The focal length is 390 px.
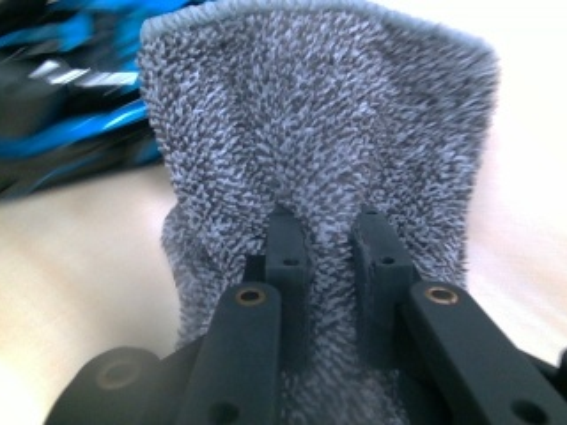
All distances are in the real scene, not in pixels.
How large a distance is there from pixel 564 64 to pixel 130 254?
181mm

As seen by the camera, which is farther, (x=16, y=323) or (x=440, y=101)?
(x=16, y=323)

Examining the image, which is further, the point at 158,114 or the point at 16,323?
the point at 16,323

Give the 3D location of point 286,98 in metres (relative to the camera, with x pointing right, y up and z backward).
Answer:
(0.001, 0.026, -0.088)

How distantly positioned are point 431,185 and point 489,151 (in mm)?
65

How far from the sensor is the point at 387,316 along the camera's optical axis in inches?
2.85

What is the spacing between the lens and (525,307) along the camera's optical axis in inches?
4.77

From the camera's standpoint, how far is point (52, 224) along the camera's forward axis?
0.13 m

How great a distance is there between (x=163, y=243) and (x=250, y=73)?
0.213 feet

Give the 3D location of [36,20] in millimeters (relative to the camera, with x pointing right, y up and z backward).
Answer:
(-77, 60, -120)

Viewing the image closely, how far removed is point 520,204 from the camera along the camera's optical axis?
0.13m

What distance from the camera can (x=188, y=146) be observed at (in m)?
0.09

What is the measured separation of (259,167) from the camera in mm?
89

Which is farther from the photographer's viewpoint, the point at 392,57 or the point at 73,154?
the point at 73,154

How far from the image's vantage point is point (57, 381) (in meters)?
0.12

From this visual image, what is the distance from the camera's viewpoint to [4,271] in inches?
5.02

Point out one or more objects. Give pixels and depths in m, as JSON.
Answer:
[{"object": "grey cloth", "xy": [314, 114], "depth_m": 0.088}]

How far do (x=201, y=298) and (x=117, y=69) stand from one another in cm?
7.9
